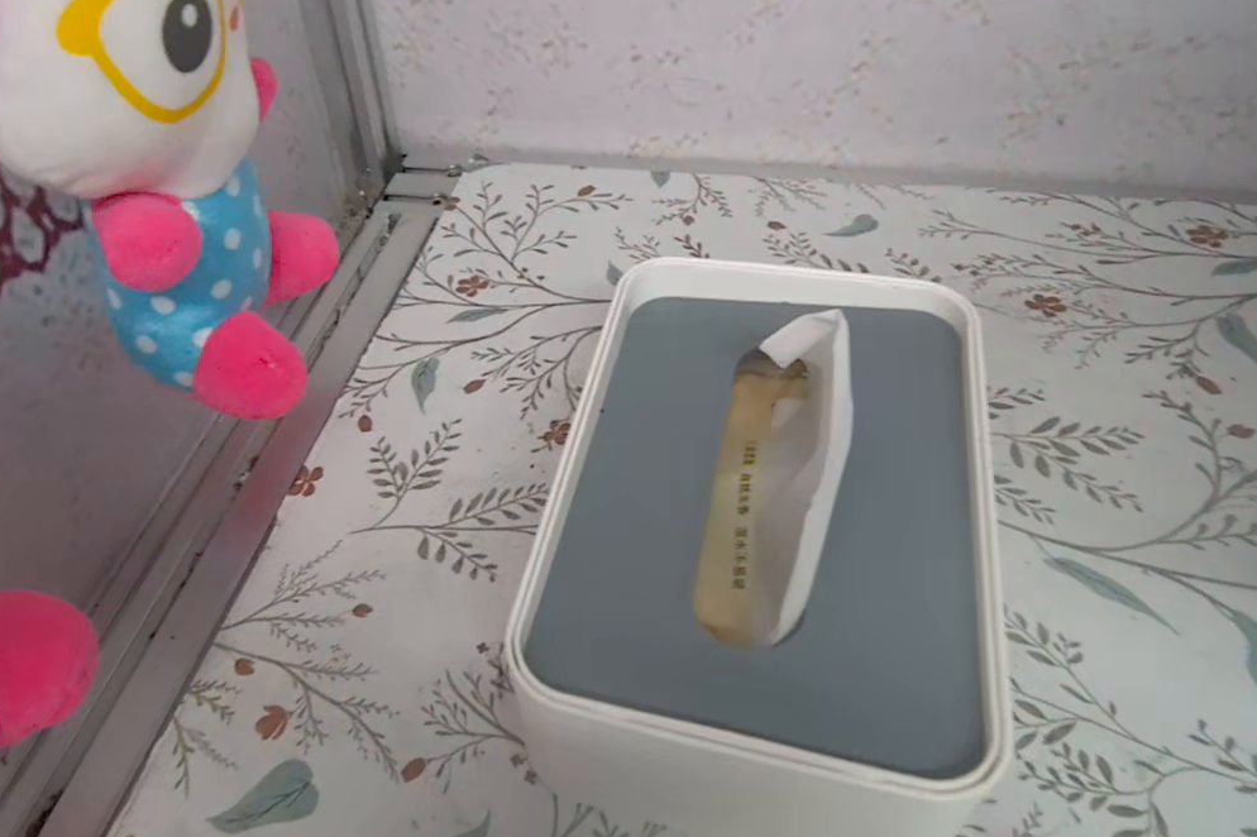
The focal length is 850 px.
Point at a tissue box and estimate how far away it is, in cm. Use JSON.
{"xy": [821, 750], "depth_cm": 19.4}
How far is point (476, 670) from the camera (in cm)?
28.1
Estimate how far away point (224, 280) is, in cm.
30.4
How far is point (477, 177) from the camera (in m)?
0.481
